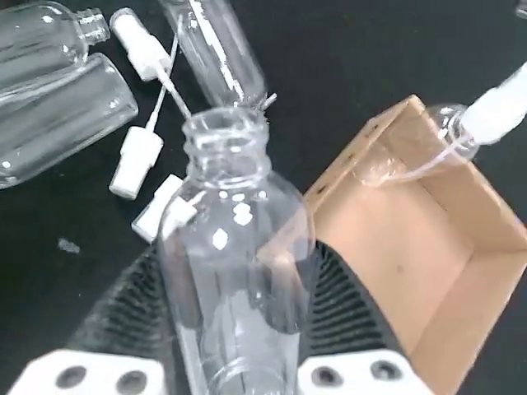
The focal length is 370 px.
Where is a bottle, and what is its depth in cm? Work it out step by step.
Location: (58, 115)
Endpoints: (39, 82), (72, 154)
Size in the image = sqrt((72 - 39)**2 + (154 - 82)**2) = 79 px
Real size ~ 4.7 cm
Depth = focal length * real size / size in the image = 370 * 4.7 / 79 = 22.0 cm
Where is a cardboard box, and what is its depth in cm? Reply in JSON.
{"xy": [434, 244], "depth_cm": 31.2}
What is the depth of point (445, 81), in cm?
34.2
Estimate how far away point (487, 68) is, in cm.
36.2
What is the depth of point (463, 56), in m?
0.352
